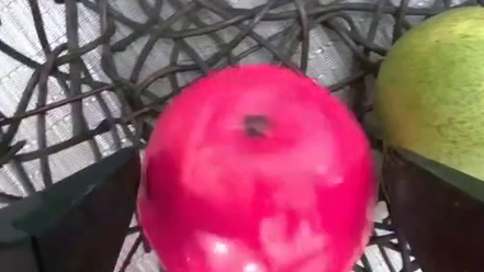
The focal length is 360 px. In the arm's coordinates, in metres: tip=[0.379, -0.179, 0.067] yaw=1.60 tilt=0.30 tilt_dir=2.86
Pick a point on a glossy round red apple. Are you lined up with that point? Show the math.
Glossy round red apple: at (258, 197)
Spot straight below the gripper: (259, 161)
Gap right in the picture: about -0.003 m
Gap up in the picture: about -0.006 m
Picture right, in the arm's axes = (cos(yaw), sin(yaw)) = (cos(1.60), sin(1.60)) = (-0.029, 1.000)
Picture up, in the arm's axes = (-sin(yaw), cos(yaw)) = (-1.000, -0.029)
Move = gap right * picture right + gap up * picture up = -0.003 * (-0.029, 1.000) + (-0.006) * (-1.000, -0.029) = (0.006, -0.003) m
Target = tip + move = (0.379, -0.179) + (0.006, -0.003) = (0.385, -0.182) m
Length of the move = sqrt(0.006^2 + (-0.003)^2) = 0.007 m
Lined up (within 0.02 m)? 0.007 < 0.02, so yes
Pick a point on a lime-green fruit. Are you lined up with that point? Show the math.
Lime-green fruit: at (477, 81)
Spot straight below the gripper: (259, 161)
Gap right in the picture: about 0.073 m
Gap up in the picture: about 0.025 m
Picture right, in the arm's axes = (cos(yaw), sin(yaw)) = (cos(1.60), sin(1.60)) = (-0.029, 1.000)
Picture up, in the arm's axes = (-sin(yaw), cos(yaw)) = (-1.000, -0.029)
Move = gap right * picture right + gap up * picture up = 0.073 * (-0.029, 1.000) + 0.025 * (-1.000, -0.029) = (-0.027, 0.072) m
Target = tip + move = (0.379, -0.179) + (-0.027, 0.072) = (0.352, -0.107) m
Length of the move = sqrt((-0.027)^2 + 0.072^2) = 0.077 m
Lined up (within 0.02 m)? 0.077 >= 0.02, so no
